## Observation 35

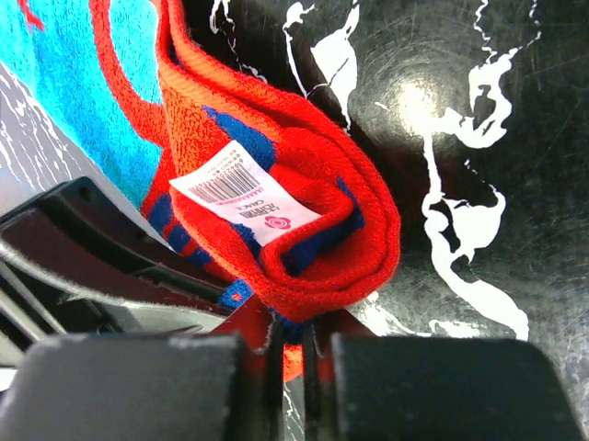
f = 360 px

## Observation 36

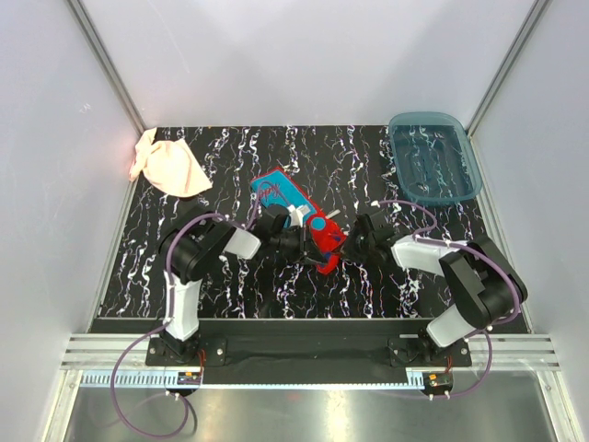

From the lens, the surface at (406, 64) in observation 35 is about 0.095 metres away.
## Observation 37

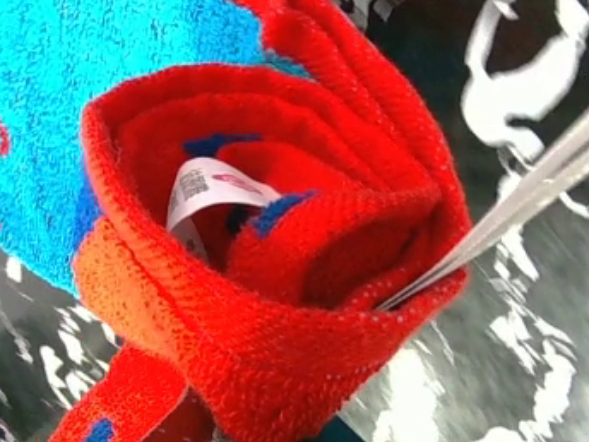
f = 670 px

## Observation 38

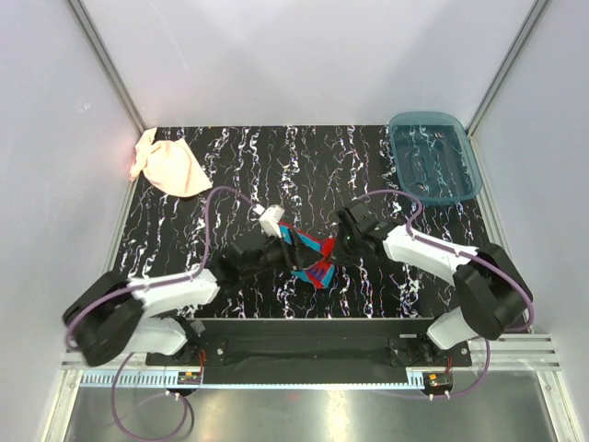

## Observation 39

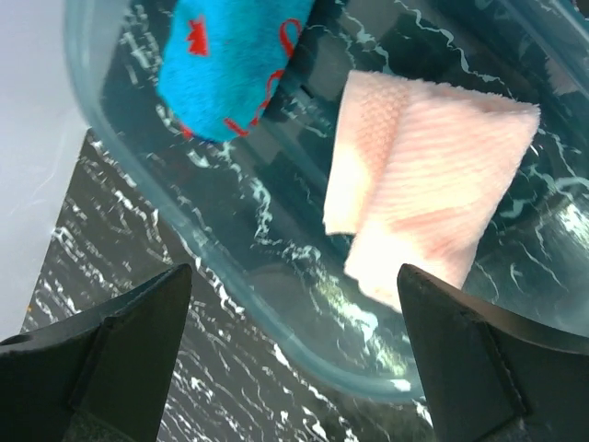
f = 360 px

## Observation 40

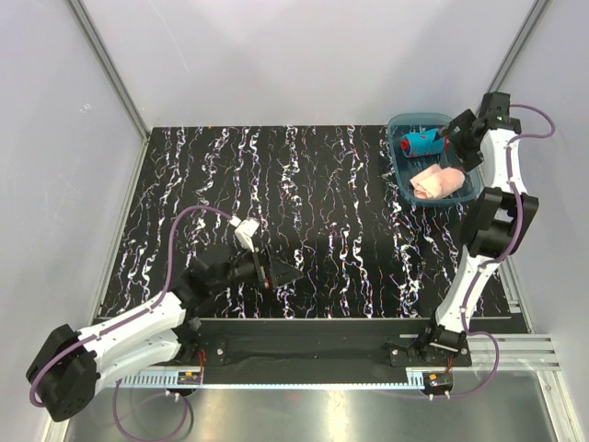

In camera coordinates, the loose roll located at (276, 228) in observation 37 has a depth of 0.105 metres.
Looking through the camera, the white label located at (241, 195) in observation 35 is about 0.117 metres away.
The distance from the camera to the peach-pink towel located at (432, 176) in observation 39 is 0.190 metres.
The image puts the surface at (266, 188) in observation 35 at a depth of 0.116 metres.
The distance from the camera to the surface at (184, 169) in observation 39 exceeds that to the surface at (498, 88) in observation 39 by 0.150 metres.
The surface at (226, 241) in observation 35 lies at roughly 0.110 metres from the camera.
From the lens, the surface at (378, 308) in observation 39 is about 0.322 metres away.
